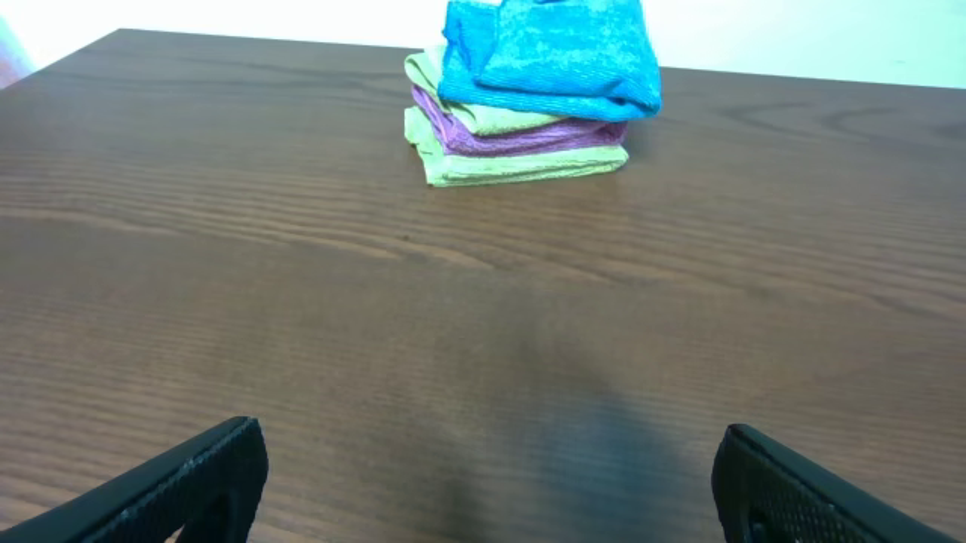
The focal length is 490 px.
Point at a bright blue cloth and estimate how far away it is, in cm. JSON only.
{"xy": [545, 55], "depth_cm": 32.6}
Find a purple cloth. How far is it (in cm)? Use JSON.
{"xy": [571, 133], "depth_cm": 35.9}
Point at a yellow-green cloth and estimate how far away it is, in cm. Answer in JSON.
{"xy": [491, 121], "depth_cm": 33.2}
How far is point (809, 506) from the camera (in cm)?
6.8
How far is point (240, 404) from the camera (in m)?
0.244
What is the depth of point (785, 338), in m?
0.280
